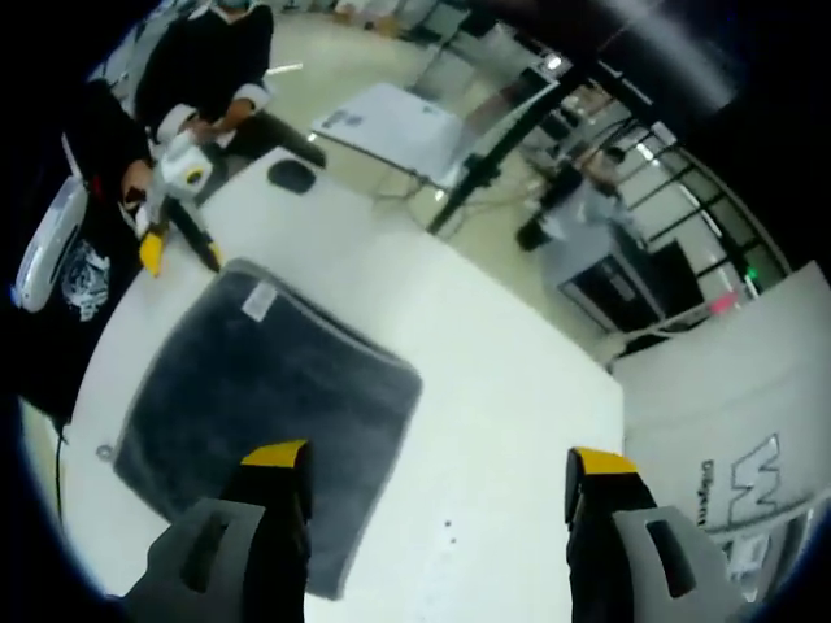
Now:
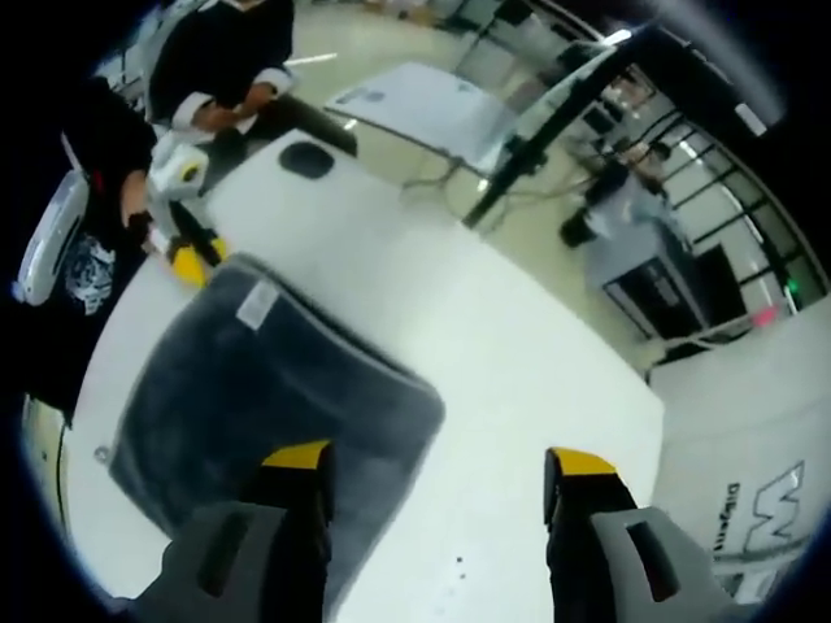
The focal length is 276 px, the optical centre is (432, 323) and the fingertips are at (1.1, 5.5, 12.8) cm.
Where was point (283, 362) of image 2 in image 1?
[284, 348]
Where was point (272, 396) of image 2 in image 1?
[276, 377]
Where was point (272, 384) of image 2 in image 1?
[276, 367]
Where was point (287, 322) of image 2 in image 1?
[286, 315]
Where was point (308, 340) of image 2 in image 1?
[305, 330]
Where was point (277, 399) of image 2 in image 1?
[281, 380]
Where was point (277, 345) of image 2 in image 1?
[278, 334]
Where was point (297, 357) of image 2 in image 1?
[297, 344]
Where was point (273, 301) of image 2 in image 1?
[273, 298]
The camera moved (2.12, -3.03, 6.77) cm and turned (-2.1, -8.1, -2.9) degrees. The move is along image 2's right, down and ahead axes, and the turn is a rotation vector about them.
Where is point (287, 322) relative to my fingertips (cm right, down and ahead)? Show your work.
In image 1: (286, 315)
Lens distortion: small
With the camera's turn undone = (286, 315) rotated by (2.1, 8.1, 2.9) degrees = (333, 300)
Parallax in x = 333 - 287 = 46 px
Pixels from centre = 333 - 432 = -99 px
Depth = (focal length * move right - pixels from centre * move ahead) / parallax = (276 * 2.12 - (-99) * 6.77) / 46 = (585.12 - (-670.23)) / 46 = 1255.35 / 46 = 27.3 cm
Right of the camera ≈ -15.8 cm
Down from the camera ≈ -0.1 cm
Offset = (right, down, depth) - fingertips = (-15.8, -0.1, 27.3) - (1.1, 5.5, 12.8) = (-16.9, -5.6, 14.5) cm
Between the fingers? no
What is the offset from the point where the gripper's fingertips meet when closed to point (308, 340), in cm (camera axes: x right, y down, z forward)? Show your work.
In image 1: (305, 330)
Lens distortion: small
With the camera's turn undone = (305, 330) rotated by (2.1, 8.1, 2.9) degrees = (350, 315)
Parallax in x = 350 - 308 = 42 px
Pixels from centre = 350 - 432 = -82 px
Depth = (focal length * move right - pixels from centre * move ahead) / parallax = (276 * 2.12 - (-82) * 6.77) / 42 = (585.12 - (-555.14)) / 42 = 1140.26 / 42 = 27.1 cm
Right of the camera ≈ -13.1 cm
Down from the camera ≈ 1.8 cm
Offset = (right, down, depth) - fingertips = (-13.1, 1.8, 27.1) - (1.1, 5.5, 12.8) = (-14.2, -3.7, 14.3) cm
Between the fingers? no
